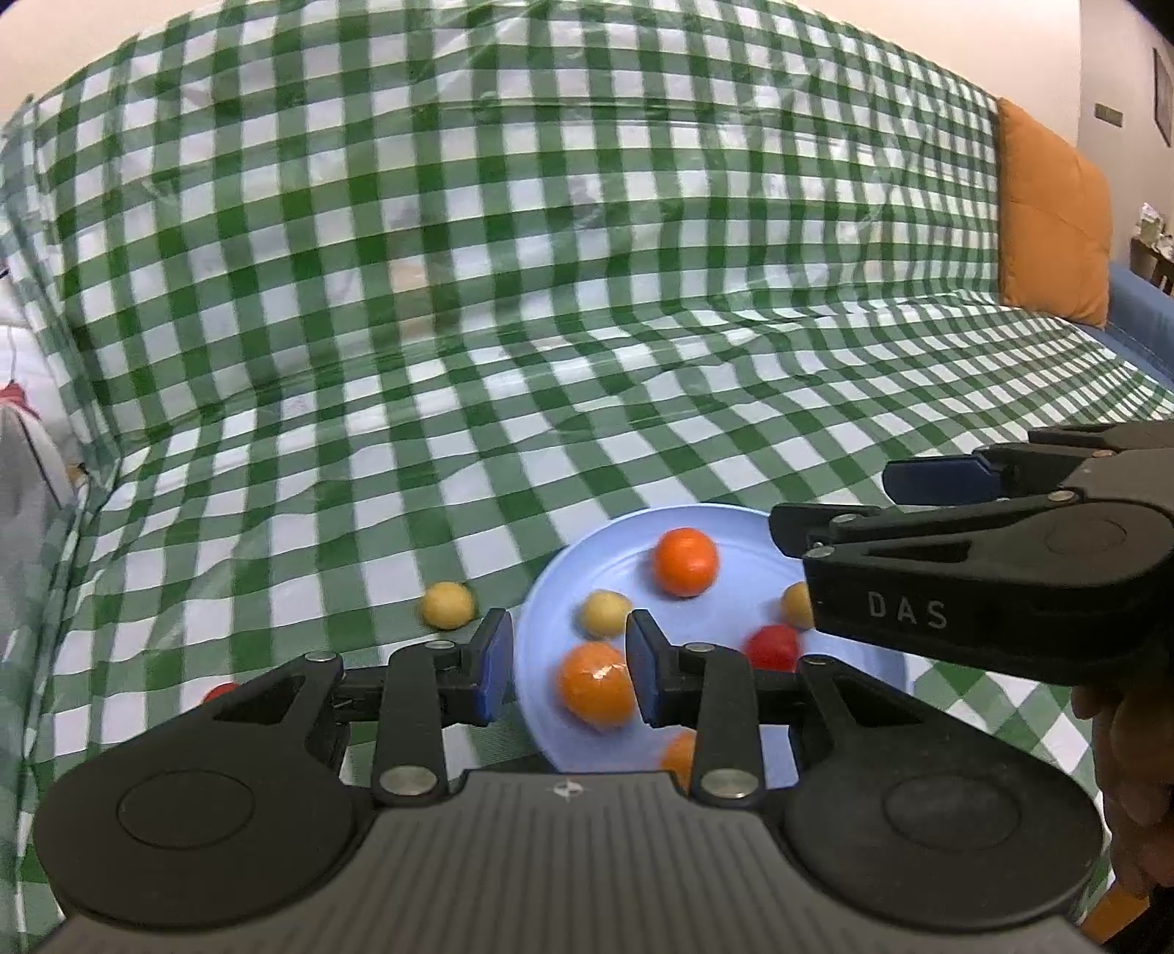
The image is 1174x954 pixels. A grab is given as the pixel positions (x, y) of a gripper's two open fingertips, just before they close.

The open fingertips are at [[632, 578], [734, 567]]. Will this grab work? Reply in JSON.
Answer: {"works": true}

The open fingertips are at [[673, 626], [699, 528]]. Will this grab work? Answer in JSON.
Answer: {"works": false, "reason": "blocked"}

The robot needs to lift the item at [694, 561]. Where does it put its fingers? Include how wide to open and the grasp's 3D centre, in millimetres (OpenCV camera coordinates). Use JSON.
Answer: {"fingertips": [[634, 561], [734, 583]], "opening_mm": 58, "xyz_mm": [62, 46, 299]}

